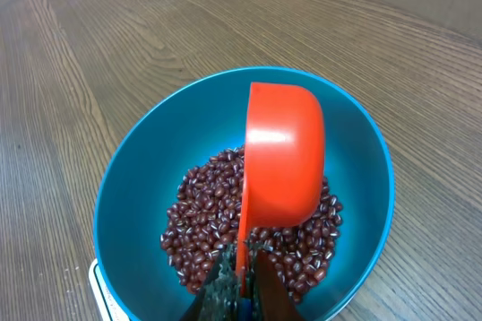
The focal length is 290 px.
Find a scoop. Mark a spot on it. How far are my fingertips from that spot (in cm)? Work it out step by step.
Where the fingertips would meet: at (249, 265), depth ≈ 9.5 cm
Scoop: at (285, 122), depth ≈ 10.3 cm
Forward = object depth − fingertip depth = 10.3 − 9.5 = 0.8 cm
Right of the fingertips ≈ 1.2 cm
Down from the fingertips ≈ -4.7 cm
Distance = √(forward² + right² + down²) = √(0.8² + 1.2² + (-4.7)²) = 4.9 cm
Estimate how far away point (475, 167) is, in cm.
23.5
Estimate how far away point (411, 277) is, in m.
0.204
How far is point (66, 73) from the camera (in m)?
0.446
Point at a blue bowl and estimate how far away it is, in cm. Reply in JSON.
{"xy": [192, 126], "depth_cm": 22.4}
